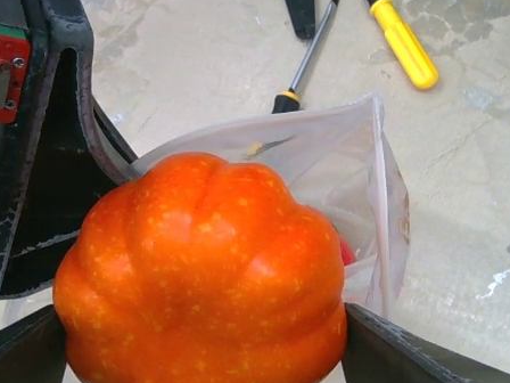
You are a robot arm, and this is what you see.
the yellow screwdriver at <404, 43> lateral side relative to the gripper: right
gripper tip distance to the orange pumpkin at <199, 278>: 0.04m
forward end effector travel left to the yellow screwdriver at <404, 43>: 0.27m
